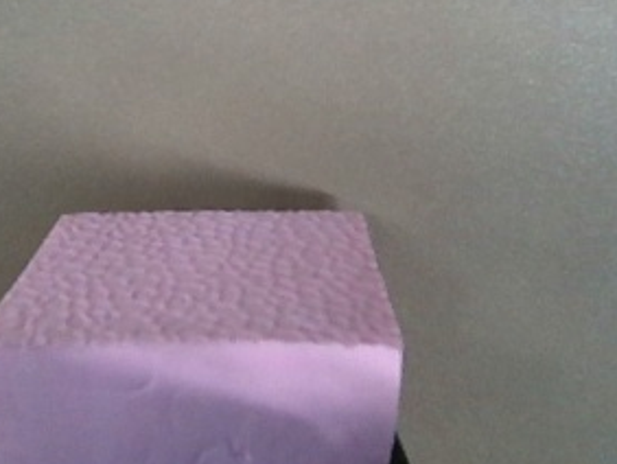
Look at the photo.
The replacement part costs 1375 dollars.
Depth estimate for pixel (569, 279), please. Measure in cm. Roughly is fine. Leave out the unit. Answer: 19
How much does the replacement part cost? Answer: 1375 dollars
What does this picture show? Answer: It shows a close-up of a pink block with a bumpy, textured top on a plain greyish surface.
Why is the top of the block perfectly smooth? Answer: It isn't smooth; it's bumpy.
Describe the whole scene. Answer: A pink, block-shaped object fills the lower left of the view, with a textured upper face and a smoother, lighter front face. Behind it is a plain grey-beige surface with a soft shadow beside the block. A small dark shape is just visible at the bottom edge.
